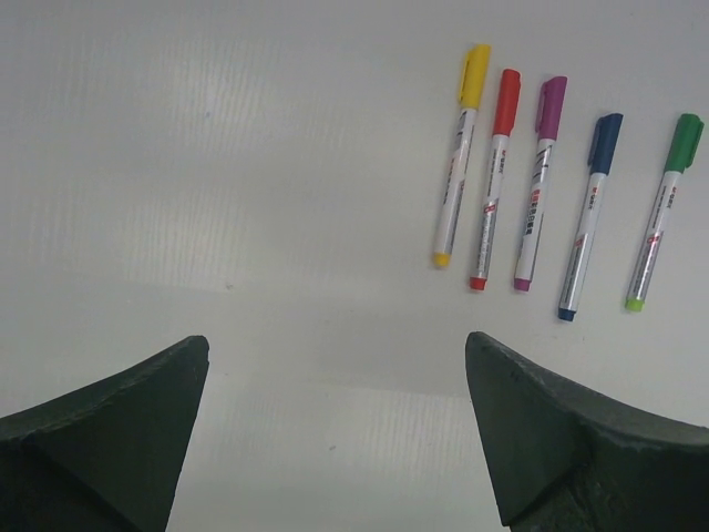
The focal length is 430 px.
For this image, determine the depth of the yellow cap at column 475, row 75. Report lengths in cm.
I'd say 26.8 cm.
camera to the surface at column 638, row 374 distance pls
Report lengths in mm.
That's 303 mm.
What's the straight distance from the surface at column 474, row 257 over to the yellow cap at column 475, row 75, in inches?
4.5 in
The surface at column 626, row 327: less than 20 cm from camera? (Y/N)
N
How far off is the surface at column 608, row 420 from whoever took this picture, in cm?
I'd estimate 6.9 cm.
